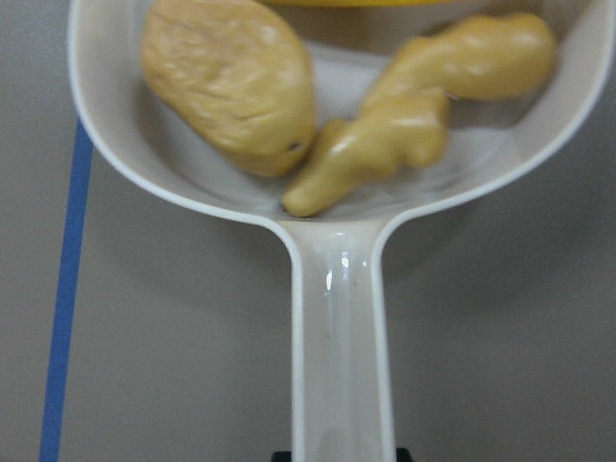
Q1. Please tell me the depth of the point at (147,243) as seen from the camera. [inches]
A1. 8.8 in

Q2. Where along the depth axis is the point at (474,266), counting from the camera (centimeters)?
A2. 21.0 cm

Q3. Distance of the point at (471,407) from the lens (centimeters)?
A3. 20.5 cm

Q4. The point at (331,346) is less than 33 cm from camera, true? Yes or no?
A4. yes

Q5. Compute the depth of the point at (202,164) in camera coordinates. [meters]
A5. 0.212 m

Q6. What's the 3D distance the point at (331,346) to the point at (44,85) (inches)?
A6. 8.0 in

